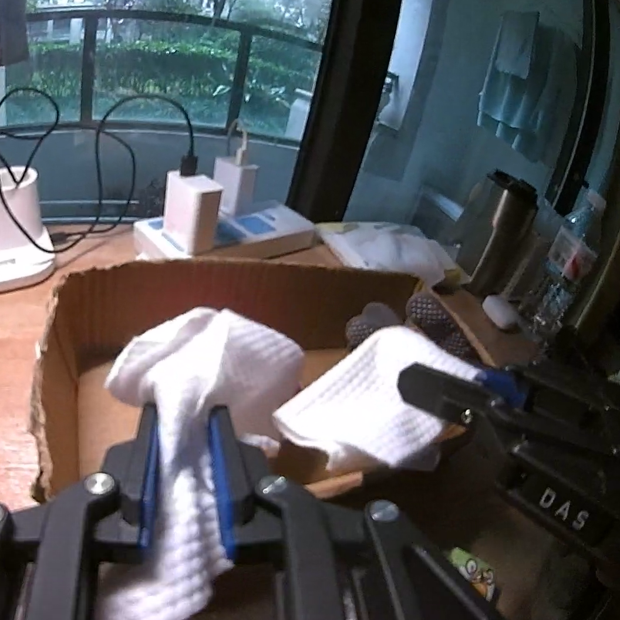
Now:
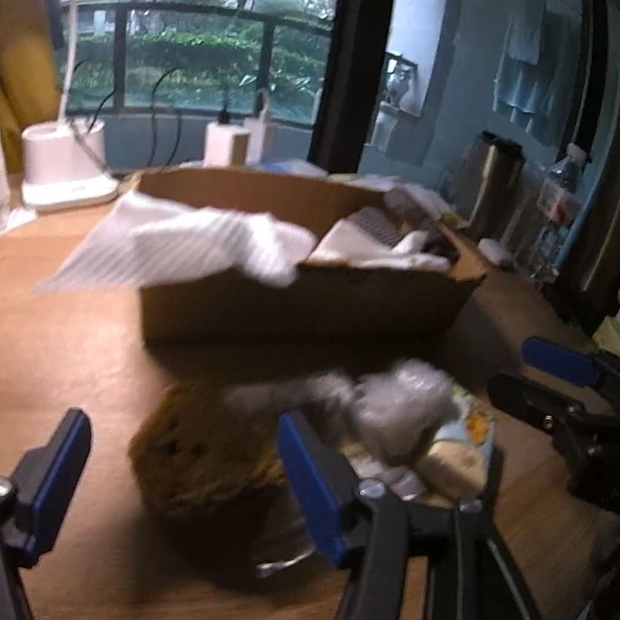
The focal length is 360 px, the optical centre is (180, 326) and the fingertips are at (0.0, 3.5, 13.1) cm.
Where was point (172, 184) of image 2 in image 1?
[111, 284]
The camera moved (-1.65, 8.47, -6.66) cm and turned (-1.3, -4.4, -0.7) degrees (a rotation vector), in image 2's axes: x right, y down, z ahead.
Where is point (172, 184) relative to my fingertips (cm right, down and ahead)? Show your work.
Match in image 1: (111, 284)
Lens distortion: too large to triangulate
Depth ≈ 26.9 cm
Right of the camera ≈ -0.7 cm
Down from the camera ≈ -11.3 cm
From the fingertips = (right, down, depth) − fingertips = (-0.7, -11.3, 26.9) − (0.0, 3.5, 13.1) = (-0.7, -14.8, 13.8) cm
If I closed now, would that point be between the fingertips? no
